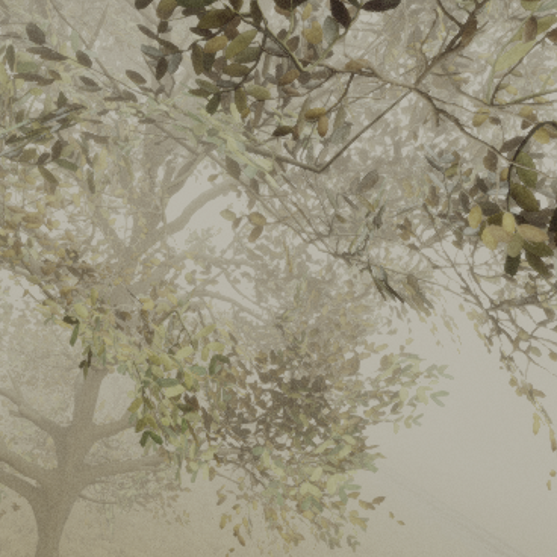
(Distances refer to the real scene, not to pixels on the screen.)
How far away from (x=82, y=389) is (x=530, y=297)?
7.08 metres

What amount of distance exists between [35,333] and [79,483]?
4334mm

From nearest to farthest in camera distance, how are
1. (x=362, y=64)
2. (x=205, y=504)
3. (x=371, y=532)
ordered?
(x=362, y=64)
(x=205, y=504)
(x=371, y=532)

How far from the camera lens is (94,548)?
36.8 ft

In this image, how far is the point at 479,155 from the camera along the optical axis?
6934 millimetres

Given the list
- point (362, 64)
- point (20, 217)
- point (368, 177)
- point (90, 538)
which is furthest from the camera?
point (90, 538)

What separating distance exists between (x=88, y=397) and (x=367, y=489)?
25.2m

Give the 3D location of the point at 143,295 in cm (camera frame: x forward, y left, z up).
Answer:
(966, 285, -37)

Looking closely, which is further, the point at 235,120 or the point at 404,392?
the point at 404,392

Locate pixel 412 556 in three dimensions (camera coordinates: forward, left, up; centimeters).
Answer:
(1921, -493, -1069)

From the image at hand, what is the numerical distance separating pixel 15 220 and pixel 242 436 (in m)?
3.38

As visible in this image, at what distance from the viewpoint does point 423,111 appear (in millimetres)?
7430

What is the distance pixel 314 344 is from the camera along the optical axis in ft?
20.9

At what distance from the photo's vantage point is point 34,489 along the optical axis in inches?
300

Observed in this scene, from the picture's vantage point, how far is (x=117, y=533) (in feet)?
43.3

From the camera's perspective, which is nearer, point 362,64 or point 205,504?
point 362,64

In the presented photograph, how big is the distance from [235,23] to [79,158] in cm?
268

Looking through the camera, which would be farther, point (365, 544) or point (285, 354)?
point (365, 544)
